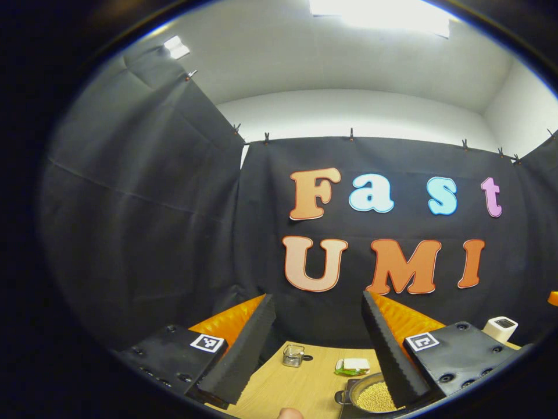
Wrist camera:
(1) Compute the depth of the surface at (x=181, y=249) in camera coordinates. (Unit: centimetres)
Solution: 69.6
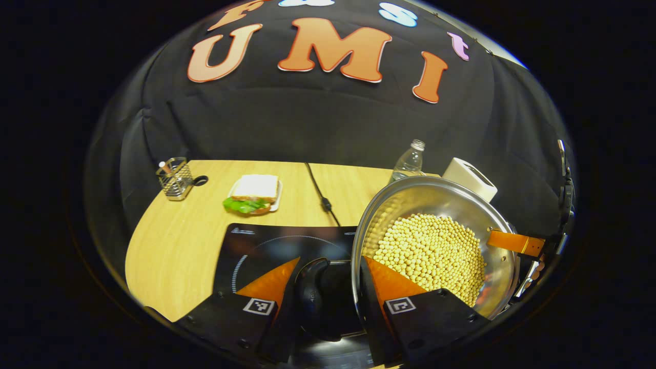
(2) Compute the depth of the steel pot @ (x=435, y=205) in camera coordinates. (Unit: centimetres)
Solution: 22.8
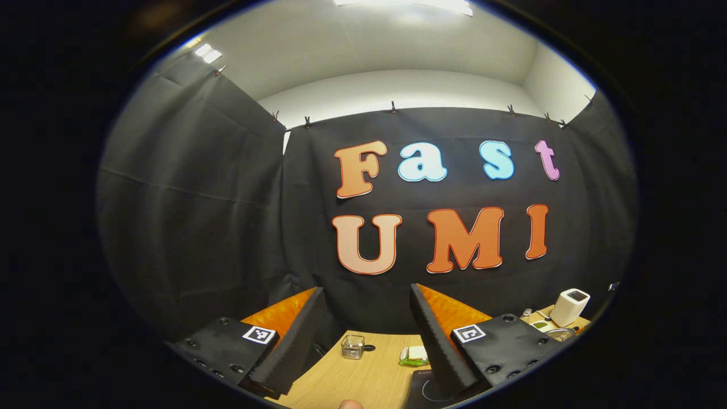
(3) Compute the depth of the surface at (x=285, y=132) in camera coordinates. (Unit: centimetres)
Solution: 106.1
